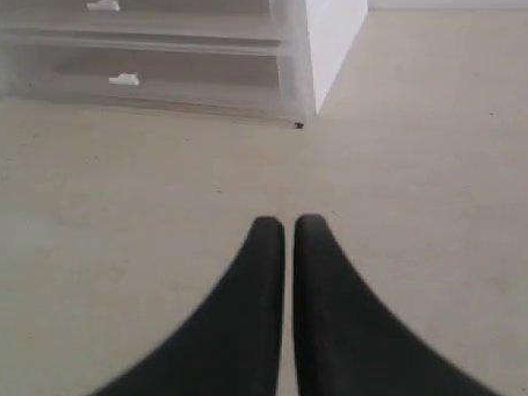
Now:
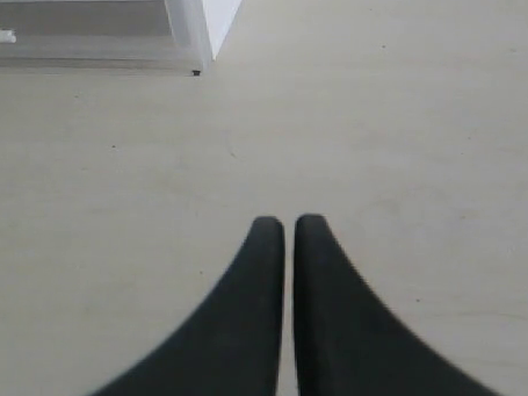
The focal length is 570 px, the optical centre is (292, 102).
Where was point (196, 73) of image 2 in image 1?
[299, 126]
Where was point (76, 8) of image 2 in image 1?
[194, 58]
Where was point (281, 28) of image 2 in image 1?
[383, 87]
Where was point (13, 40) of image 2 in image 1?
[136, 83]
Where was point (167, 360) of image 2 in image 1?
on the gripper
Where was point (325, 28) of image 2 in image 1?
[428, 90]
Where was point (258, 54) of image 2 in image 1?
[359, 111]
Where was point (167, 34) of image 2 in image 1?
[275, 87]
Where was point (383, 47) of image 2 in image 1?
[488, 113]
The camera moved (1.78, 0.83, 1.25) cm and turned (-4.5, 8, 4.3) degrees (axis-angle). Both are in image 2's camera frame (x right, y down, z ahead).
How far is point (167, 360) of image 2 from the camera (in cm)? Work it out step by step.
Match in image 1: it moves with the camera, so can't triangulate
Depth ≈ 6.8 cm
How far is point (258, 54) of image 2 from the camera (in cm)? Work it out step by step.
Match in image 1: (359, 111)
Lens distortion: small
Without the rotation = (359, 111) rotated by (4.5, -8, -4.3) degrees = (278, 64)
Parallax in x = 278 - 258 = 20 px
Pixels from centre = 278 - 292 = -14 px
Depth = (focal length × move right - pixels from centre × move ahead) / parallax = (570 × 1.78 - (-14) × 1.25) / 20 = (1014.6 - (-17.5)) / 20 = 1032.1 / 20 = 51.6 cm
